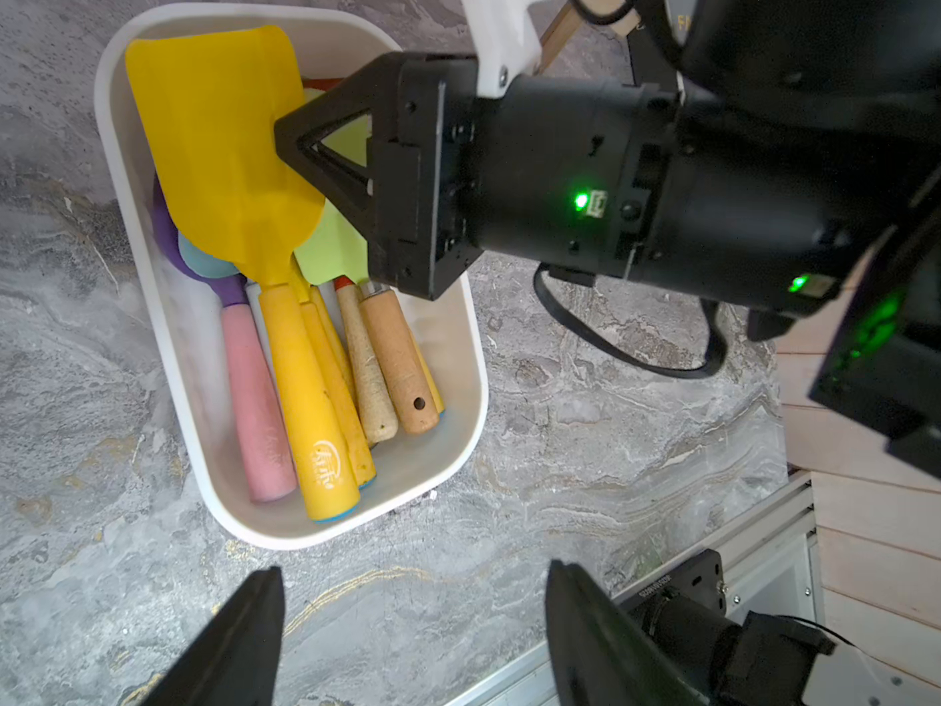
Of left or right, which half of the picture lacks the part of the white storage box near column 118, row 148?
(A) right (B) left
(A)
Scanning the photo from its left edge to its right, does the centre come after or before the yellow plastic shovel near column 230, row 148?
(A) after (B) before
(A)
